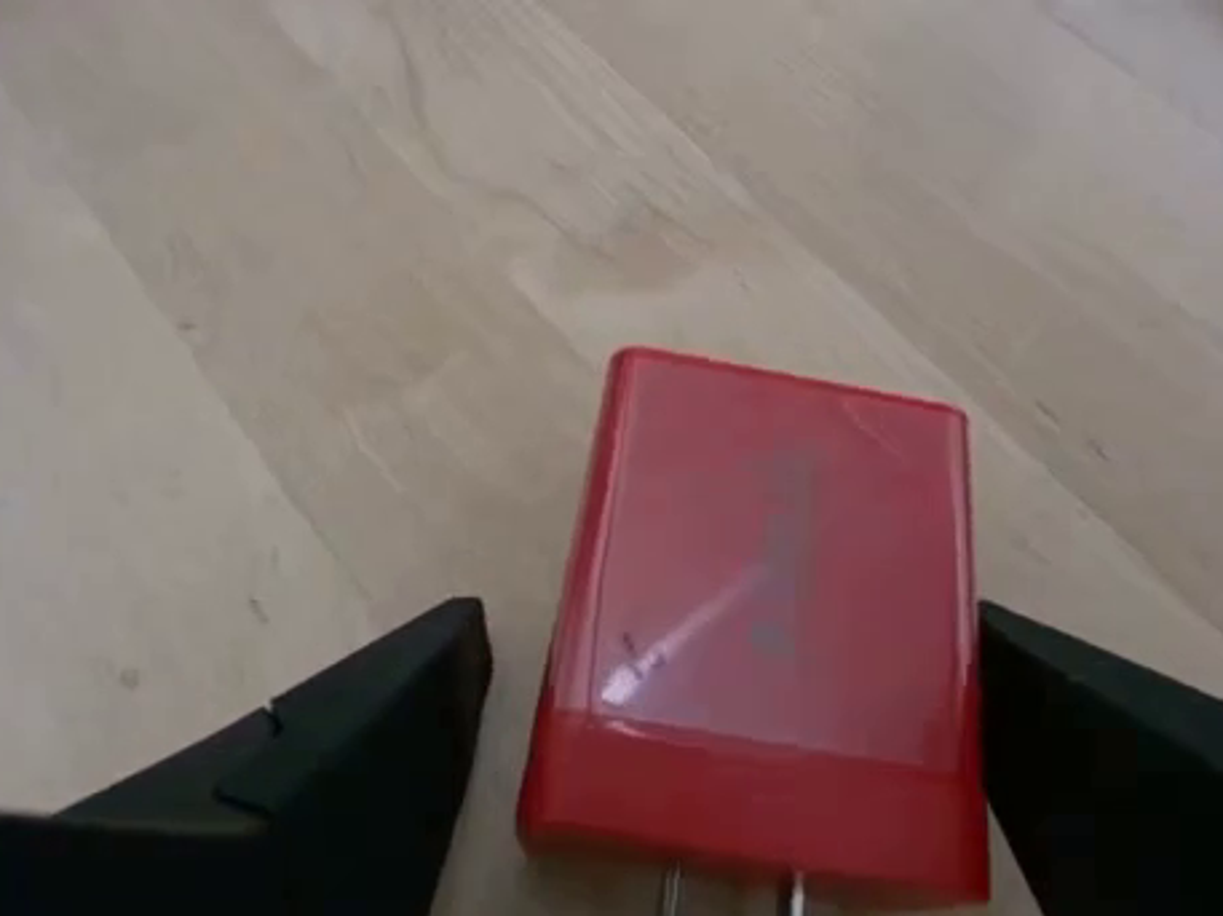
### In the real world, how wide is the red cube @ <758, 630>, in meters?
0.041m

